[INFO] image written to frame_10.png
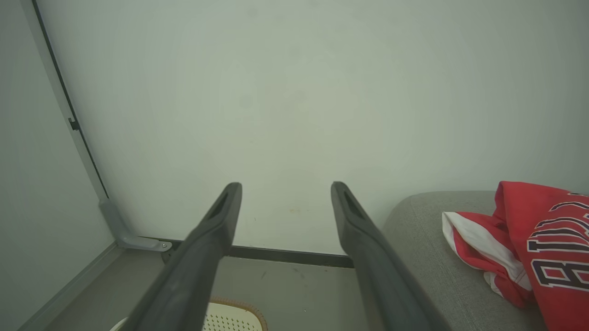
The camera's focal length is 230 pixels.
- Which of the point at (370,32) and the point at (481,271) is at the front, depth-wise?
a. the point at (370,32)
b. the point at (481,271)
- b.
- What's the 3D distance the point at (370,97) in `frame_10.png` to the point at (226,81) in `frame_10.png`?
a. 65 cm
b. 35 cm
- b.
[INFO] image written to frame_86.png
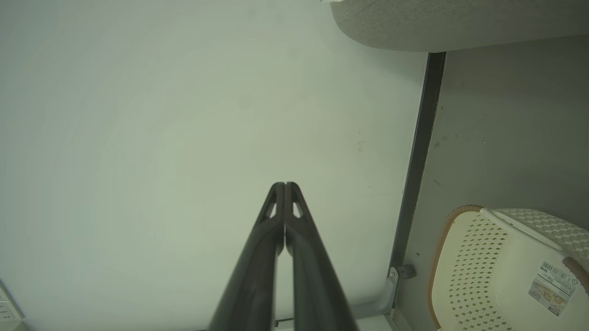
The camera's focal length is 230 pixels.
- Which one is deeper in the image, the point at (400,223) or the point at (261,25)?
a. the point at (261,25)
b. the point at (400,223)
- b.
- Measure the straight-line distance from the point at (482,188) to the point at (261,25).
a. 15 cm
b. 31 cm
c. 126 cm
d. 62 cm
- d.
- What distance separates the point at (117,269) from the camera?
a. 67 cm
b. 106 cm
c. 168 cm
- a.
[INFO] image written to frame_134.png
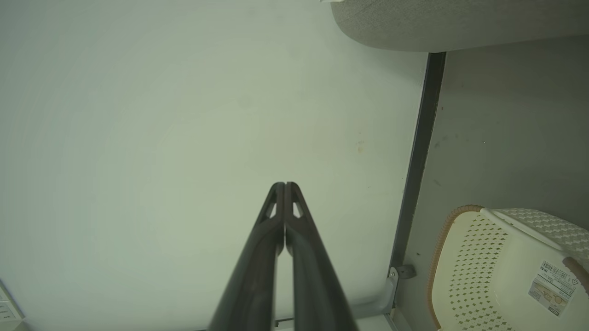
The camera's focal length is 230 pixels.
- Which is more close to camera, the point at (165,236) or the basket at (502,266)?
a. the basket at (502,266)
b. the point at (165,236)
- a.
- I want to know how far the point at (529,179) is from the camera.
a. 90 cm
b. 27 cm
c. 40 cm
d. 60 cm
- c.
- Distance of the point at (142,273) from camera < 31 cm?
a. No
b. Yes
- a.
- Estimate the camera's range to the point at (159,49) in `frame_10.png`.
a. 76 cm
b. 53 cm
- b.
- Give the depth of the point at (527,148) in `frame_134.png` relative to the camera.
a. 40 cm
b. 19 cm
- a.
